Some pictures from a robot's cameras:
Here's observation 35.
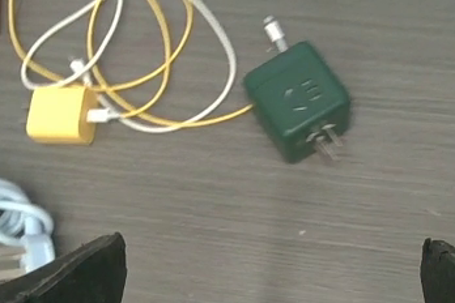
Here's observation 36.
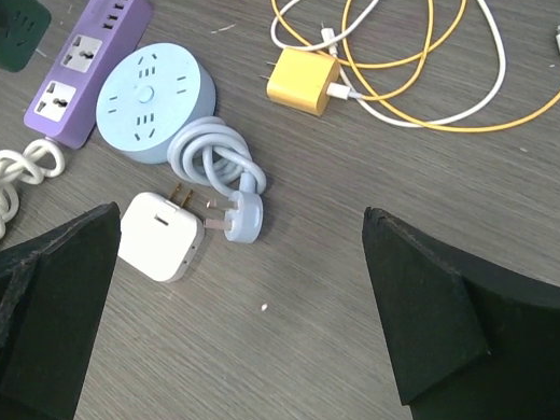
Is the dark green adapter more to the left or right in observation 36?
left
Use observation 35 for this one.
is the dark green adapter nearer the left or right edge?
right
